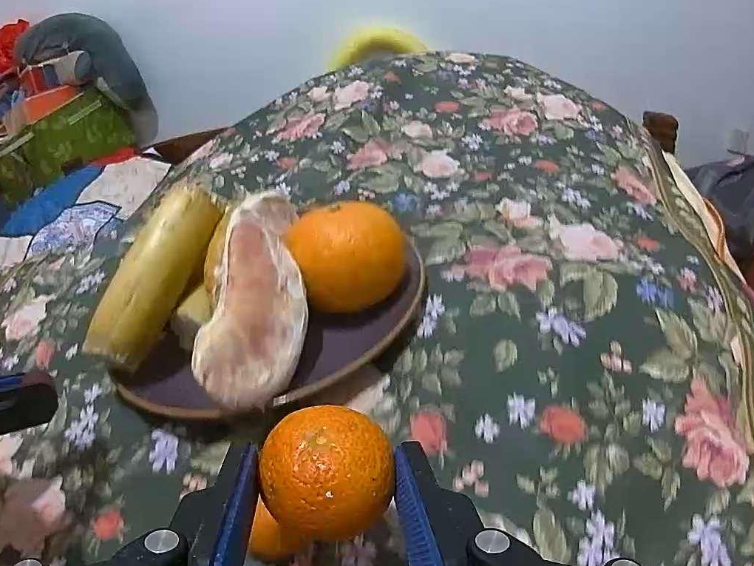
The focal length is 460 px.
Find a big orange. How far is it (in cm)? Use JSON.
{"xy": [324, 460], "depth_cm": 11.0}
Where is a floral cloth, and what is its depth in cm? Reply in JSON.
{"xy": [587, 373], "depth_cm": 19.6}
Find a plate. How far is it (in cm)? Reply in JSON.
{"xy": [341, 343], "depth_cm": 23.1}
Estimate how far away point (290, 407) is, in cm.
21.3
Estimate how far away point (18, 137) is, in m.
1.198
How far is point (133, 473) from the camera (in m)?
0.206
